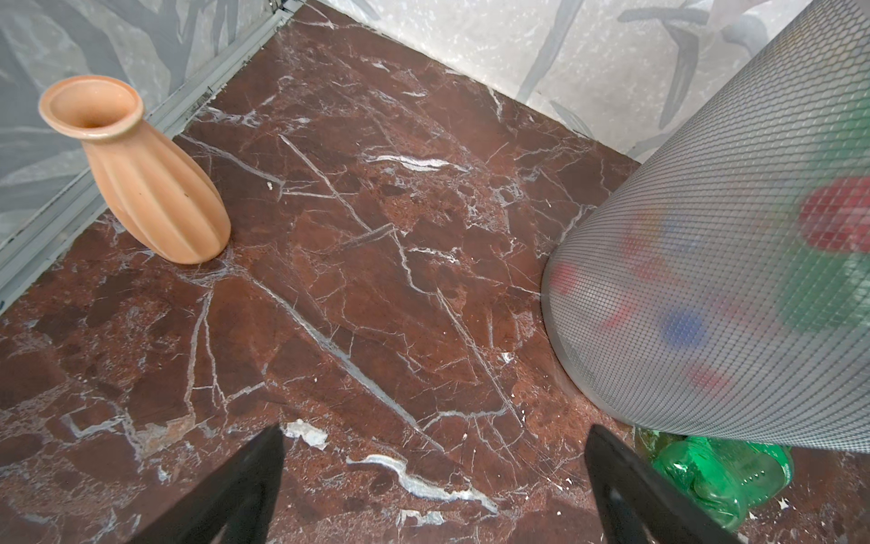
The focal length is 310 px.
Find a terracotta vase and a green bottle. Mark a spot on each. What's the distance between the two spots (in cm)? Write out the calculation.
Terracotta vase: at (158, 191), depth ~ 18.3 cm
Green bottle: at (729, 474), depth ~ 24.8 cm
Difference across the image ~ 45.3 cm
Depth difference = 24.8 - 18.3 = 6.5 cm
Straight-line distance = sqrt(difference across the image**2 + depth difference**2) = sqrt(45.3**2 + 6.5**2) = 45.8 cm
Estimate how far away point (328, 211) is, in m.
0.31
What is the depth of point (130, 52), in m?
0.31
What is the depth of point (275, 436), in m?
0.09
